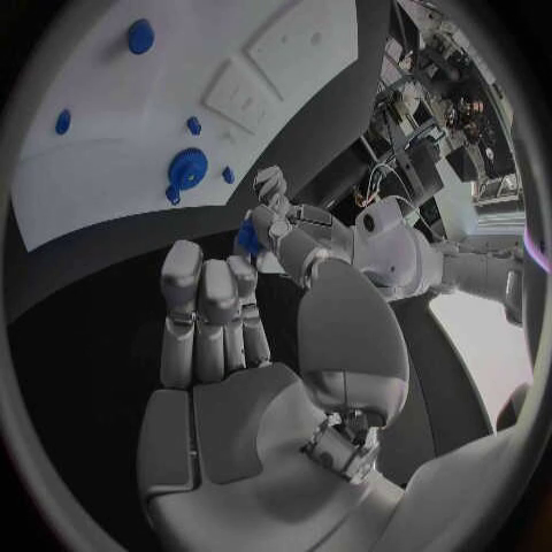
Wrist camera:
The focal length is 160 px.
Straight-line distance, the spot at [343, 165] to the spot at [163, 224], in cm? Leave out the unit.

124.6

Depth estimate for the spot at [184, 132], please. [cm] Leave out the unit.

13.9

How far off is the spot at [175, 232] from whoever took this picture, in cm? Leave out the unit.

30.6

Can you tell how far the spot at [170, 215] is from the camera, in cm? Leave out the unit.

25.1

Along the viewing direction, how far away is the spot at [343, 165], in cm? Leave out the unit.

101.7

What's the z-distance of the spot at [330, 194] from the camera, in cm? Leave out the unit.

129.7

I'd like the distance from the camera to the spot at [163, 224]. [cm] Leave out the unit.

25.5

